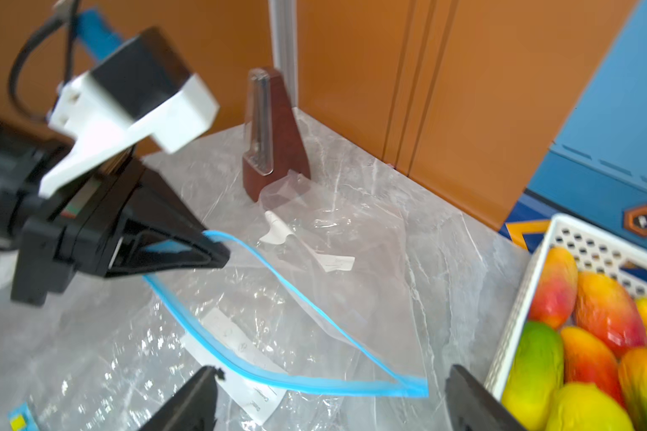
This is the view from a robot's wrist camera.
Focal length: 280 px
Which side of the image, right or left, is farther from the mango located at (607,315)?
(A) left
(B) right
Answer:
(A)
If a perception system reported the mango located at (607,315)'s side relative to the gripper in the camera view without error, which side would it report, right or left?
(A) left
(B) right
Answer:
(B)
